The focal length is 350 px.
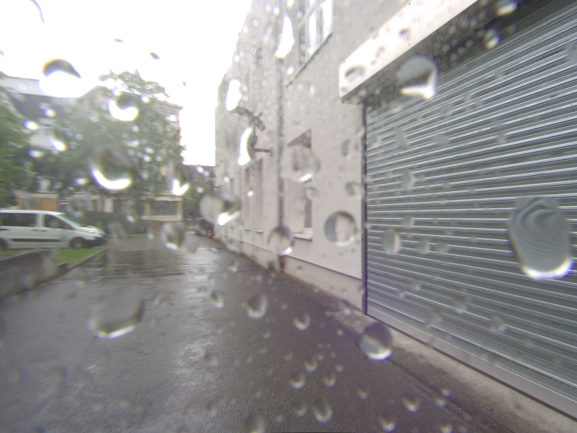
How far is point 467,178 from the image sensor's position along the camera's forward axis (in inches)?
136

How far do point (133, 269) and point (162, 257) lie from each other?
3158mm

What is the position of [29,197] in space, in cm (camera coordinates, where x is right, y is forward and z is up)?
(-4083, 5895, 289)

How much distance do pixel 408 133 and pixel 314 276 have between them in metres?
4.01

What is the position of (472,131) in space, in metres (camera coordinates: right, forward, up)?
(1.84, 3.43, 0.82)

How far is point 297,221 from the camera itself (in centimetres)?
937

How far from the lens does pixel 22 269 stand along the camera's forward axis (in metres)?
7.92

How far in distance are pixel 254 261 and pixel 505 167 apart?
9.95 m

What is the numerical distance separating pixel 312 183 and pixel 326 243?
2.33 metres

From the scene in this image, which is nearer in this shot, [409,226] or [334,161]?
[409,226]

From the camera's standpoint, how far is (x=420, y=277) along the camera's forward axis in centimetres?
418

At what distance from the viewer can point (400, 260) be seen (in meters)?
4.54

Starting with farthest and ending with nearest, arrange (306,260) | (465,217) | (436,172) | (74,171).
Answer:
(74,171)
(306,260)
(436,172)
(465,217)

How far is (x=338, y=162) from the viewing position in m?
6.37

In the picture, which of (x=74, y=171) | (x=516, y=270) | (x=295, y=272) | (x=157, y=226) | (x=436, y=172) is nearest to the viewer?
(x=516, y=270)

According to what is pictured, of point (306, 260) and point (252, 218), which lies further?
point (252, 218)

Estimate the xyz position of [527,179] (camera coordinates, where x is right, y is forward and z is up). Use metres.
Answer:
(2.03, 2.87, 0.30)

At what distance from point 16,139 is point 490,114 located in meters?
9.57

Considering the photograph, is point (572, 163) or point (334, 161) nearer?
point (572, 163)

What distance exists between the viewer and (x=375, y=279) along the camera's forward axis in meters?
5.19

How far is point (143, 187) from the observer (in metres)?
32.4

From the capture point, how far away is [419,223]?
4.19m

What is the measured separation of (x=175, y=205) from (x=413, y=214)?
213ft
